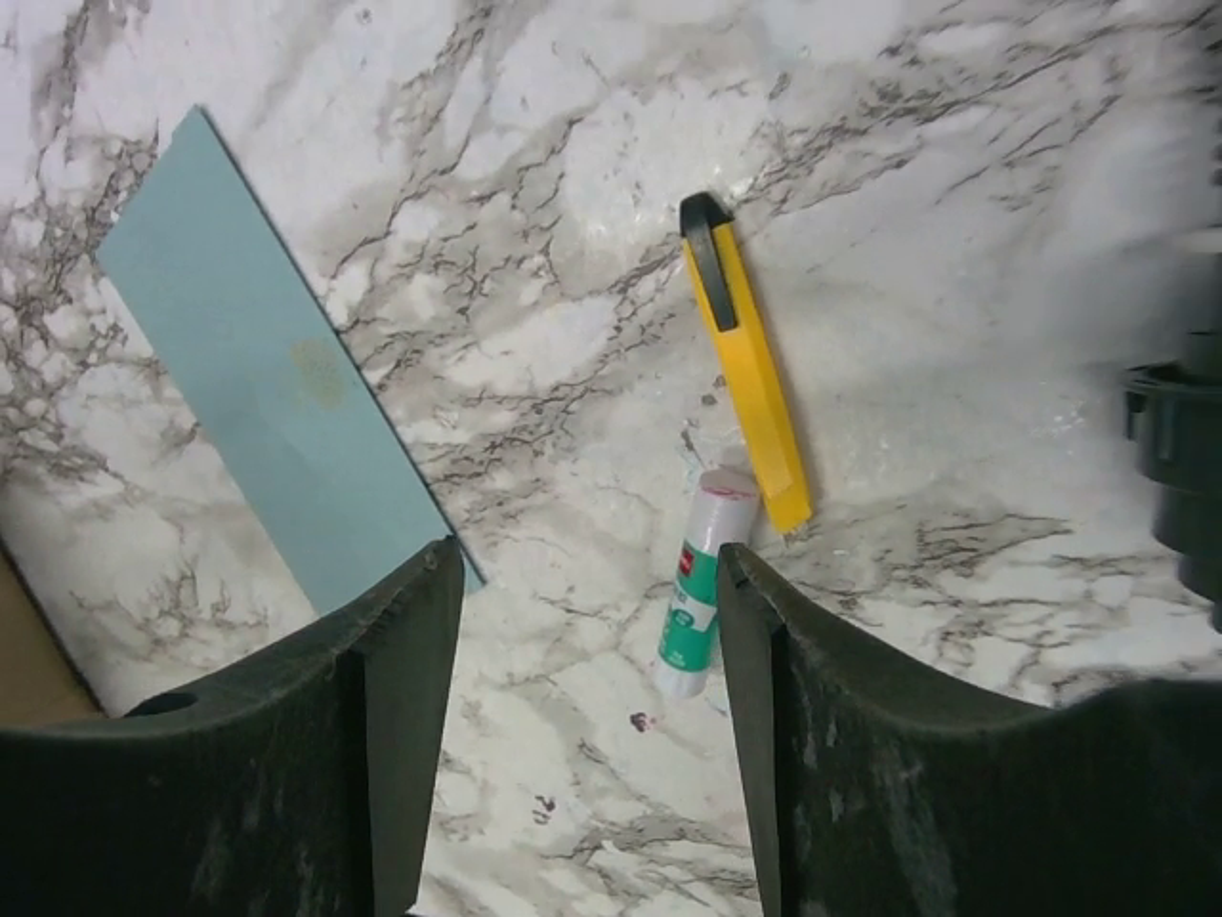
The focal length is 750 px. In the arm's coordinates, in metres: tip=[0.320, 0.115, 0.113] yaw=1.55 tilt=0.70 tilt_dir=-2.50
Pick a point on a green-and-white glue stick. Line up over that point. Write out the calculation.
Green-and-white glue stick: at (728, 495)
Spot straight below the gripper: (740, 434)
Offset right in the image ≈ 0.000 m
Offset up in the image ≈ -0.016 m
Image right, in the arm's axes = (cos(yaw), sin(yaw)) = (cos(1.55), sin(1.55)) = (0.021, 1.000)
Image up, in the arm's axes = (-sin(yaw), cos(yaw)) = (-1.000, 0.021)
Move = offset right * image right + offset up * image up = 0.000 * (0.021, 1.000) + (-0.016) * (-1.000, 0.021) = (0.016, 0.000) m
New position = tip + move = (0.320, 0.115) + (0.016, 0.000) = (0.336, 0.115) m
Distance to move = sqrt(0.016^2 + 0.000^2) = 0.016 m
Already lined up (within 0.02 m)? 0.016 < 0.02, so yes
